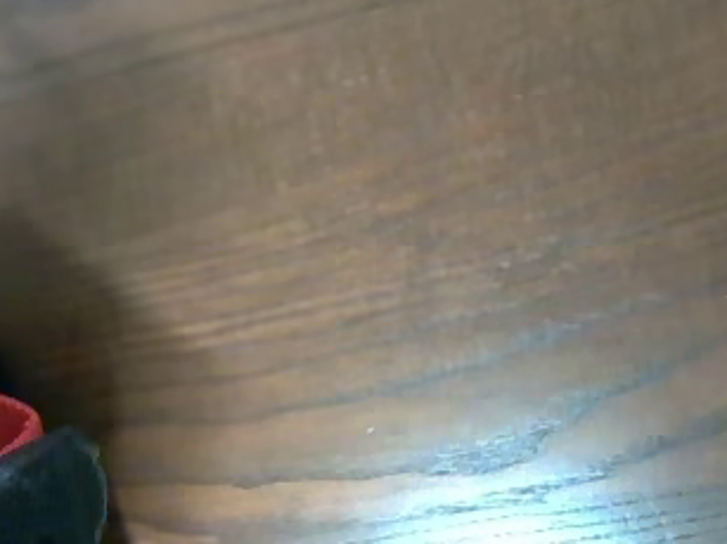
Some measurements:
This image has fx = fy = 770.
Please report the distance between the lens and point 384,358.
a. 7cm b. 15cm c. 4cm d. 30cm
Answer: d
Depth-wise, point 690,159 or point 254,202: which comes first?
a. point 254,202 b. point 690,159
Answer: b
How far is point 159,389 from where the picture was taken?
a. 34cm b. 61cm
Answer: a
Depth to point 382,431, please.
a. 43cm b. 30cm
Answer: b
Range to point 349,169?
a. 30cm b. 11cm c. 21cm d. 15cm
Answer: a
